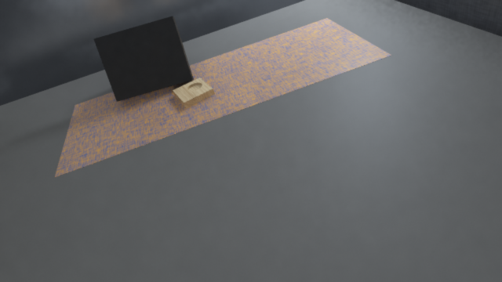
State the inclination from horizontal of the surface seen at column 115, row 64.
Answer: 64°.
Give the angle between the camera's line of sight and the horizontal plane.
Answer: 38°.
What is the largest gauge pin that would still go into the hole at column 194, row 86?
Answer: 0.028 m.
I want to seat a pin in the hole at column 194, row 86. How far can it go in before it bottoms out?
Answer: 0.005 m.
